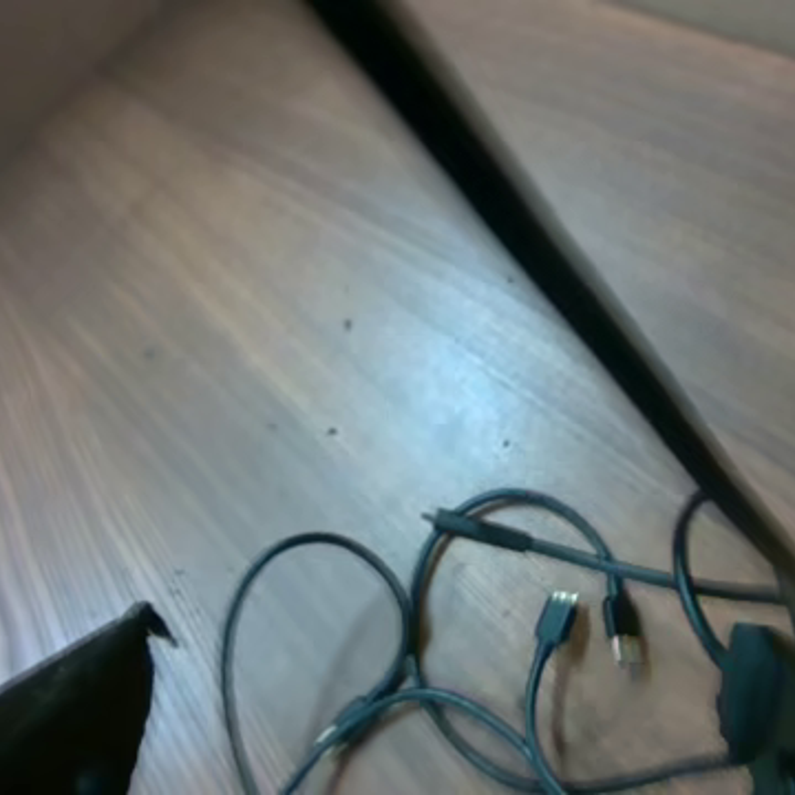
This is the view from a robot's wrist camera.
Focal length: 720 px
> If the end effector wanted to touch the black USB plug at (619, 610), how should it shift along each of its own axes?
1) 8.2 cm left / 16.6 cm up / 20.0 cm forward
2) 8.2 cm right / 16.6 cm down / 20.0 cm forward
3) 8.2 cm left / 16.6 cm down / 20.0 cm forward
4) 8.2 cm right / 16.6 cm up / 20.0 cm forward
2) 8.2 cm right / 16.6 cm down / 20.0 cm forward
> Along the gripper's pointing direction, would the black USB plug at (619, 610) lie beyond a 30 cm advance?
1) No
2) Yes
1) No
